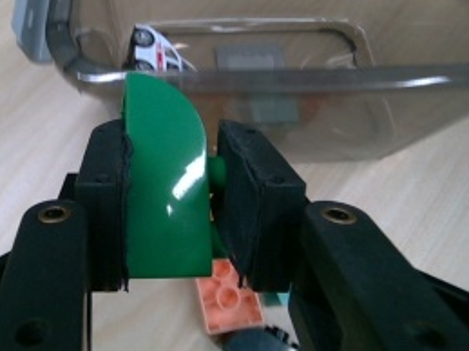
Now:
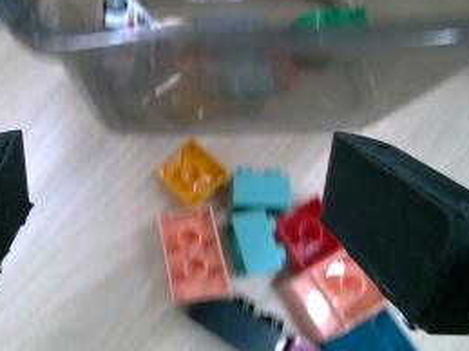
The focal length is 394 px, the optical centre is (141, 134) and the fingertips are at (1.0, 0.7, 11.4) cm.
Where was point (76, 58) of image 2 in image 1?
[113, 95]
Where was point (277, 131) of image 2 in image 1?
[301, 159]
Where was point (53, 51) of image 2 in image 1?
[94, 89]
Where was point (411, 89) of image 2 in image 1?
[430, 121]
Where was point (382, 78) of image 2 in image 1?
[399, 110]
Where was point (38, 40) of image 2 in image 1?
[81, 79]
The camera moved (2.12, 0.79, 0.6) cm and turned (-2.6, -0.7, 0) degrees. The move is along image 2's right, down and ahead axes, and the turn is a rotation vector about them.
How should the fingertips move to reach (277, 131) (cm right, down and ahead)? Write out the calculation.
In image 1: (301, 159)
Lens distortion: small
With the camera's turn undone = (301, 159) rotated by (2.6, 0.7, 0) degrees = (306, 141)
Parallax in x = 306 - 277 = 29 px
Pixels from centre = 306 - 141 = 165 px
Depth = (focal length * move right - pixels from centre * move ahead) / parallax = (394 * 2.12 - 165 * 0.6) / 29 = (835.28 - 99) / 29 = 736.28 / 29 = 25.4 cm
Right of the camera = (x - centre x) * depth / focal length = (277 - 141) * 25.4 / 394 = 8.8 cm
Down from the camera = (y - centre y) * depth / focal length = (131 - 134) * 25.4 / 394 = -0.2 cm
Offset = (right, down, depth) - fingertips = (8.8, -0.2, 25.4) - (1.0, 0.7, 11.4) = (7.8, -0.9, 14.0) cm
Between the fingers? no
